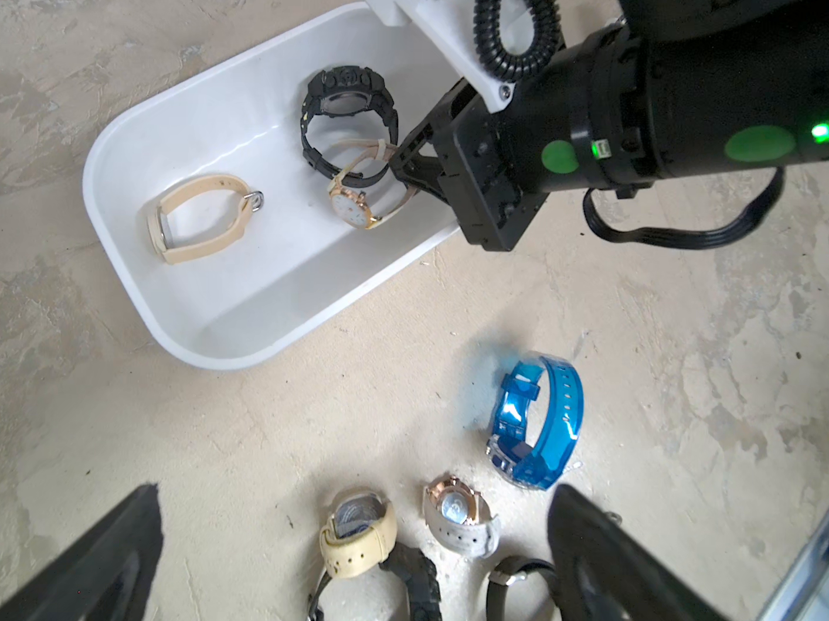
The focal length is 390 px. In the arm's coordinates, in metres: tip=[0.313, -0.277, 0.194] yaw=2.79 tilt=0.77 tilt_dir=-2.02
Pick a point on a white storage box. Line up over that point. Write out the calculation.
White storage box: pixel (225, 307)
Going straight down, the gripper lands at: (333, 440)
Error right in the picture ~ -0.075 m
Error up in the picture ~ 0.082 m
Picture right, in the arm's axes = (cos(yaw), sin(yaw)) = (cos(2.79), sin(2.79)) = (-0.939, 0.344)
Picture up, in the arm's axes = (-sin(yaw), cos(yaw)) = (-0.344, -0.939)
Move = error right * picture right + error up * picture up = -0.075 * (-0.939, 0.344) + 0.082 * (-0.344, -0.939) = (0.042, -0.103) m
Target = tip + move = (0.313, -0.277) + (0.042, -0.103) = (0.355, -0.380) m
Length of the move = sqrt(0.042**2 + (-0.103)**2) = 0.111 m
Lined up before the move (within 0.02 m)? 0.111 >= 0.02, so no
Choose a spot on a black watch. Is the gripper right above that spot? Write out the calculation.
Black watch: pixel (346, 92)
Going straight down, the gripper lands at: (333, 440)
Error right in the picture ~ 0.006 m
Error up in the picture ~ 0.224 m
Picture right, in the arm's axes = (cos(yaw), sin(yaw)) = (cos(2.79), sin(2.79)) = (-0.939, 0.344)
Picture up, in the arm's axes = (-sin(yaw), cos(yaw)) = (-0.344, -0.939)
Move = error right * picture right + error up * picture up = 0.006 * (-0.939, 0.344) + 0.224 * (-0.344, -0.939) = (-0.083, -0.208) m
Target = tip + move = (0.313, -0.277) + (-0.083, -0.208) = (0.230, -0.485) m
Length of the move = sqrt((-0.083)**2 + (-0.208)**2) = 0.224 m
Lined up (within 0.02 m)? 0.224 >= 0.02, so no
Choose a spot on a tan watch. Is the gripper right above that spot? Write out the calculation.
Tan watch: pixel (217, 182)
Going straight down, the gripper lands at: (333, 440)
Error right in the picture ~ -0.086 m
Error up in the picture ~ 0.167 m
Picture right, in the arm's axes = (cos(yaw), sin(yaw)) = (cos(2.79), sin(2.79)) = (-0.939, 0.344)
Picture up, in the arm's axes = (-sin(yaw), cos(yaw)) = (-0.344, -0.939)
Move = error right * picture right + error up * picture up = -0.086 * (-0.939, 0.344) + 0.167 * (-0.344, -0.939) = (0.023, -0.186) m
Target = tip + move = (0.313, -0.277) + (0.023, -0.186) = (0.336, -0.463) m
Length of the move = sqrt(0.023**2 + (-0.186)**2) = 0.187 m
Lined up (within 0.02 m)? 0.187 >= 0.02, so no
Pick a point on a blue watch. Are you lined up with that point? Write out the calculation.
Blue watch: pixel (530, 466)
Going straight down, the gripper lands at: (333, 440)
Error right in the picture ~ 0.111 m
Error up in the picture ~ -0.012 m
Picture right, in the arm's axes = (cos(yaw), sin(yaw)) = (cos(2.79), sin(2.79)) = (-0.939, 0.344)
Picture up, in the arm's axes = (-sin(yaw), cos(yaw)) = (-0.344, -0.939)
Move = error right * picture right + error up * picture up = 0.111 * (-0.939, 0.344) + (-0.012) * (-0.344, -0.939) = (-0.100, 0.049) m
Target = tip + move = (0.313, -0.277) + (-0.100, 0.049) = (0.213, -0.228) m
Length of the move = sqrt((-0.100)**2 + 0.049**2) = 0.111 m
Lined up (within 0.02 m)? 0.111 >= 0.02, so no
